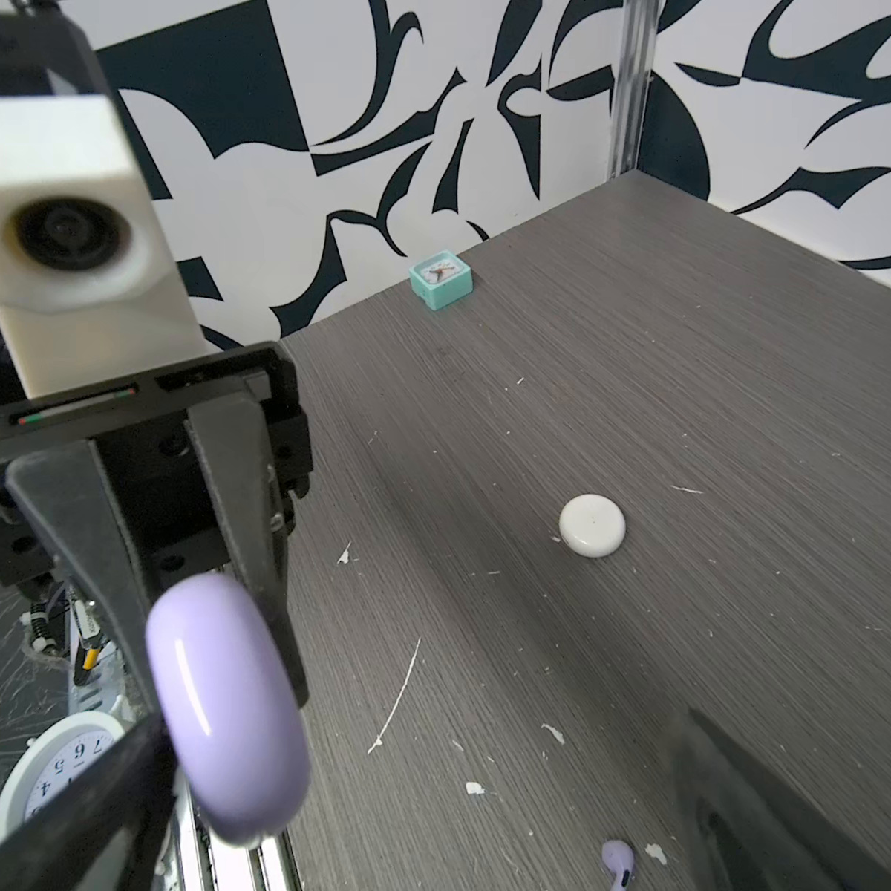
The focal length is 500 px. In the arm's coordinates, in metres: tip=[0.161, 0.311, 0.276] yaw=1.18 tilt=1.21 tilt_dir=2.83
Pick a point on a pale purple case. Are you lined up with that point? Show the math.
Pale purple case: pixel (221, 681)
Where the gripper would land, going straight down: (503, 866)
Gap right in the image: about -0.036 m
Gap up in the image: about 0.008 m
Image right, in the arm's axes = (cos(yaw), sin(yaw)) = (cos(1.18), sin(1.18)) = (0.381, 0.925)
Image up, in the arm's axes = (-sin(yaw), cos(yaw)) = (-0.925, 0.381)
Move = gap right * image right + gap up * image up = -0.036 * (0.381, 0.925) + 0.008 * (-0.925, 0.381) = (-0.021, -0.030) m
New position = tip + move = (0.161, 0.311) + (-0.021, -0.030) = (0.140, 0.281) m
Distance to move = sqrt((-0.021)^2 + (-0.030)^2) = 0.037 m
Lined up (within 0.02 m)? 0.037 >= 0.02, so no
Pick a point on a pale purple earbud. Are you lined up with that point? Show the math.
Pale purple earbud: pixel (617, 855)
Where the gripper would land, going straight down: (503, 866)
Gap right in the image: about 0.063 m
Gap up in the image: about 0.003 m
Image right, in the arm's axes = (cos(yaw), sin(yaw)) = (cos(1.18), sin(1.18)) = (0.381, 0.925)
Image up, in the arm's axes = (-sin(yaw), cos(yaw)) = (-0.925, 0.381)
Move = gap right * image right + gap up * image up = 0.063 * (0.381, 0.925) + 0.003 * (-0.925, 0.381) = (0.021, 0.059) m
New position = tip + move = (0.161, 0.311) + (0.021, 0.059) = (0.182, 0.370) m
Distance to move = sqrt(0.021^2 + 0.059^2) = 0.063 m
Lined up (within 0.02 m)? 0.063 >= 0.02, so no
